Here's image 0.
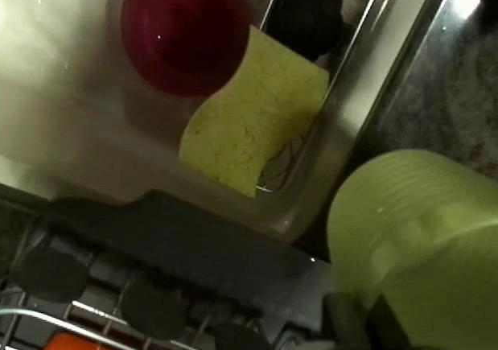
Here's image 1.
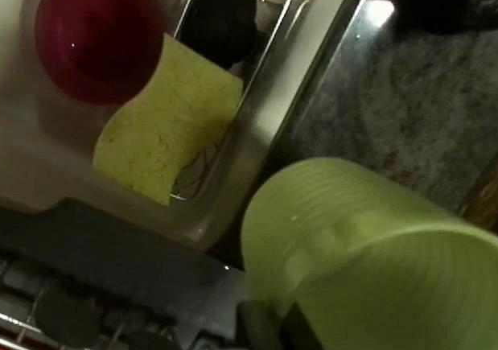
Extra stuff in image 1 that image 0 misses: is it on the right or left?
right
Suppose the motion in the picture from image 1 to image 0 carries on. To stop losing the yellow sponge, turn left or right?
right
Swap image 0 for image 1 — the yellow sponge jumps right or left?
left
